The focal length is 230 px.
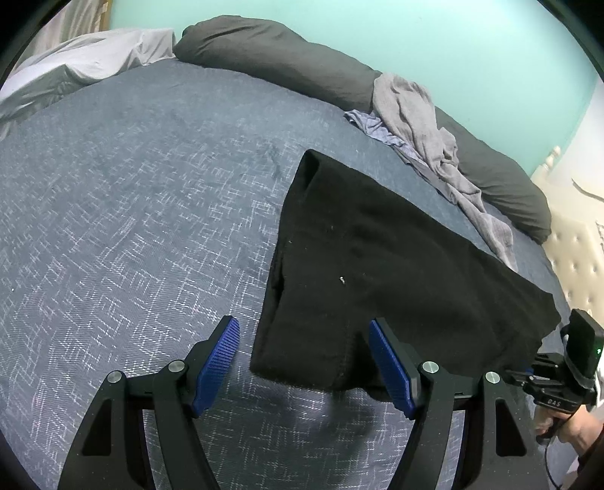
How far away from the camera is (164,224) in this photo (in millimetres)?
163

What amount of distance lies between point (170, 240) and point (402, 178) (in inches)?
16.68

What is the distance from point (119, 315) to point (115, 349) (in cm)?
2.3

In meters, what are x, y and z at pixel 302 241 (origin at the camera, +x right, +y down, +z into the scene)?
(0.000, -0.010, 0.167)

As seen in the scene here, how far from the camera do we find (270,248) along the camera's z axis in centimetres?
18.9

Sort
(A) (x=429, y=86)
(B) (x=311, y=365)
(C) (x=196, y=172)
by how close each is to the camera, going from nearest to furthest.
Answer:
(B) (x=311, y=365) → (C) (x=196, y=172) → (A) (x=429, y=86)

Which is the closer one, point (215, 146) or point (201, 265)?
point (201, 265)

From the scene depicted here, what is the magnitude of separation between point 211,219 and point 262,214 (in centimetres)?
4.8

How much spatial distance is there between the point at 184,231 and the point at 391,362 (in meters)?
0.168

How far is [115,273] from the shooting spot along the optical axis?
12.0cm

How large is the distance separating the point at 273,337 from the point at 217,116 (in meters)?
0.366

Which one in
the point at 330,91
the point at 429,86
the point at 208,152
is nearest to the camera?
the point at 208,152

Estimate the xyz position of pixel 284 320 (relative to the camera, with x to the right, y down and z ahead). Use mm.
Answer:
(-11, 39, 133)

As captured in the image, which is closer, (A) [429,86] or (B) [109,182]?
(B) [109,182]

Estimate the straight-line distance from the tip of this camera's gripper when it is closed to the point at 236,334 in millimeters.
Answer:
39

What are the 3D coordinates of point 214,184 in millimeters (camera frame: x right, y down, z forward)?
(-89, -71, 214)

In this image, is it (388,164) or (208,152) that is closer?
(208,152)

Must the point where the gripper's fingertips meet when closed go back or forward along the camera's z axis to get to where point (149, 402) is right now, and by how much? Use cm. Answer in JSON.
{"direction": "back", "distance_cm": 7.5}

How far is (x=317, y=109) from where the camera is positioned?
1.713ft

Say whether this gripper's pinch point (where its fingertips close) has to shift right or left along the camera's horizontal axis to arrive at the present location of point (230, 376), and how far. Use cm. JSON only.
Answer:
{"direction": "left", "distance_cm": 4.3}

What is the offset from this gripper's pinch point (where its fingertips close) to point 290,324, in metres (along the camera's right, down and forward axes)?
(-0.007, 0.006, 0.002)

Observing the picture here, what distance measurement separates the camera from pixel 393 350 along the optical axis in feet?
0.286

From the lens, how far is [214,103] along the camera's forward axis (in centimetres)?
35.6

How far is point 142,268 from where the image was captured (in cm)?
13.3

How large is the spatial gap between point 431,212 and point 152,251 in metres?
0.428

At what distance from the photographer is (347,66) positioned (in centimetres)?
53.8

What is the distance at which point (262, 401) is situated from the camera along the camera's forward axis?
11.9 cm
